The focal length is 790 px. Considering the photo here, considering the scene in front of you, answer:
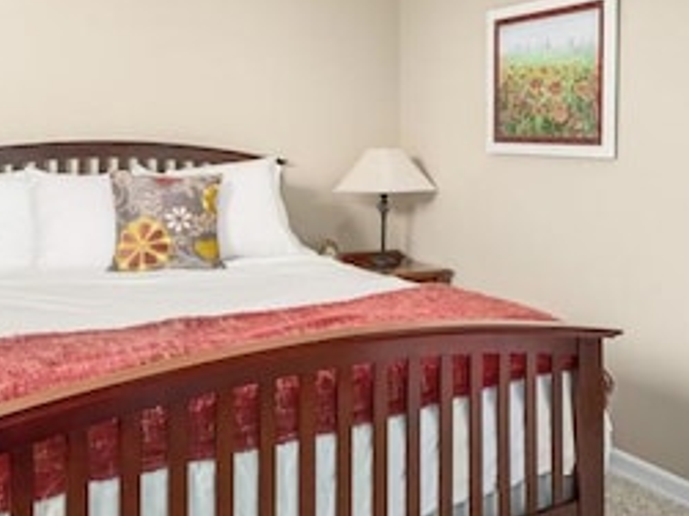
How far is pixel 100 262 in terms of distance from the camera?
116 inches

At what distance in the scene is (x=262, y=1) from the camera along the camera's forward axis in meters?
3.82

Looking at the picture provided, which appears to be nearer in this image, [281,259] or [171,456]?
[171,456]

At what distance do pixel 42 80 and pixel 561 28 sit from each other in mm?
2194

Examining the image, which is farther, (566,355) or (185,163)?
(185,163)

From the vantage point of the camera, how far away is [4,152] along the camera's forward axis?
3.24 meters

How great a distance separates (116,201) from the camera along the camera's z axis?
3.05 metres

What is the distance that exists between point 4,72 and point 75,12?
398 millimetres

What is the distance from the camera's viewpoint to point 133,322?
7.09ft

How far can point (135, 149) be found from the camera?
3.51m

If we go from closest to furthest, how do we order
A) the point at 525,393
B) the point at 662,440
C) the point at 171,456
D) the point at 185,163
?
1. the point at 171,456
2. the point at 525,393
3. the point at 662,440
4. the point at 185,163

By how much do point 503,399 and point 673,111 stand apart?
138cm

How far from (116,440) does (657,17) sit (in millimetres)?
2264

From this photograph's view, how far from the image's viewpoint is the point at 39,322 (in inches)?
85.0

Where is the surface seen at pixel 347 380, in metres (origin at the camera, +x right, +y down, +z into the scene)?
(0.01, 0.24, 1.70)

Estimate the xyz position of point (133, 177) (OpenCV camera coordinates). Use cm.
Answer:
(-82, -33, 313)

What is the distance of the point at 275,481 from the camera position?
5.45 feet

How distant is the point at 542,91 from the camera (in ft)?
10.5

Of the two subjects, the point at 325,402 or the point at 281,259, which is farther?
the point at 281,259

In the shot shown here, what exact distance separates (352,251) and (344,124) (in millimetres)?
666

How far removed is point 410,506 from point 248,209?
68.3 inches

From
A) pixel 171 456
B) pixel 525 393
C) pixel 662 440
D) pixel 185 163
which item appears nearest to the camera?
pixel 171 456

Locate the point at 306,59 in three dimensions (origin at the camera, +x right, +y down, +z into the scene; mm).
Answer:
(-195, -1028, 3966)
